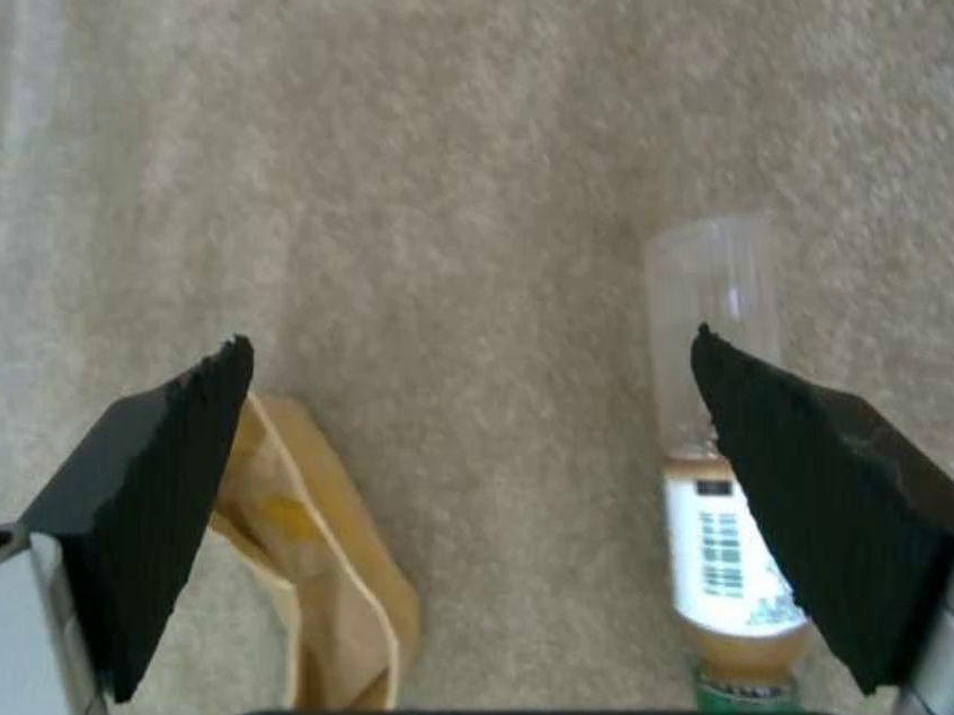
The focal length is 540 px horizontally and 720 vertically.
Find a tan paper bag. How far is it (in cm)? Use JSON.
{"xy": [329, 581], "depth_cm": 30.8}
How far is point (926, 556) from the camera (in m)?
0.070
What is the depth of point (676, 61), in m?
0.291
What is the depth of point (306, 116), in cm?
37.6
